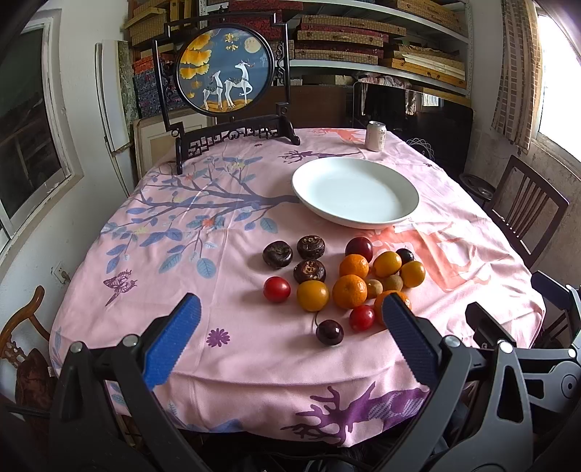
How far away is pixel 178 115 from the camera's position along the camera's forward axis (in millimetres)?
1160

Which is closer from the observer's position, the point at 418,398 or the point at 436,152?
the point at 418,398

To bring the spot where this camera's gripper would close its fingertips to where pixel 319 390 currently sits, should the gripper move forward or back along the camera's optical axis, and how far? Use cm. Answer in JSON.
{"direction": "forward", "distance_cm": 3.4}

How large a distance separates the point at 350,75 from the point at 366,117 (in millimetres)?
365

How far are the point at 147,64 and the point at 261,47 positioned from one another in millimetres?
1252

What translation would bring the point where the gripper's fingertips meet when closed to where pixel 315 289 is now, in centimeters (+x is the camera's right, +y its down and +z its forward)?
(2.8, 3.1, 11.3)

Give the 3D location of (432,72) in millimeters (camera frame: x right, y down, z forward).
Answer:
(956, -1062, 986)

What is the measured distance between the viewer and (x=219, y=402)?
6.25 inches

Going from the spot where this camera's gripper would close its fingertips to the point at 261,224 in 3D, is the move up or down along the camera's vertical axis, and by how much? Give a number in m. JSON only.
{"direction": "up", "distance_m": 0.044}

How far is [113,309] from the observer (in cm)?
23.2

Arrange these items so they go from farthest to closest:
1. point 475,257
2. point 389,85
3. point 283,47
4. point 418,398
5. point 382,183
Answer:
point 389,85 > point 283,47 > point 382,183 > point 475,257 > point 418,398

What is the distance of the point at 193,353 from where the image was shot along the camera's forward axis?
0.20 metres

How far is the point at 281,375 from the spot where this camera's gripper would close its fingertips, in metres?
0.10

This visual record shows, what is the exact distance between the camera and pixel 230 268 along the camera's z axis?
0.30 meters

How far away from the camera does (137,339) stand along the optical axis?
0.06 meters

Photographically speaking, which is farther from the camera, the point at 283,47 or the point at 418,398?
the point at 283,47

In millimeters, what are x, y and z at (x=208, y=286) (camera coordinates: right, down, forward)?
(-110, 75, 278)

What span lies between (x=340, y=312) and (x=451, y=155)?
163.3 cm

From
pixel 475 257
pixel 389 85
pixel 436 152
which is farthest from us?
pixel 436 152

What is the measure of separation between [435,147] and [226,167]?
4.695ft

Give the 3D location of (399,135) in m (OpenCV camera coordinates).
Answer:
(0.707, -0.616, 1.232)

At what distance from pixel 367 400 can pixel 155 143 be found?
164.4 centimetres

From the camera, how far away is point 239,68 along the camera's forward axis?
51.9 cm

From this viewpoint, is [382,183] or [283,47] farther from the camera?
[283,47]

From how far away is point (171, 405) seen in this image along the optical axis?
150 millimetres

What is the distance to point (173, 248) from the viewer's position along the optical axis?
335mm

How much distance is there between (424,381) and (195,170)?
63.2cm
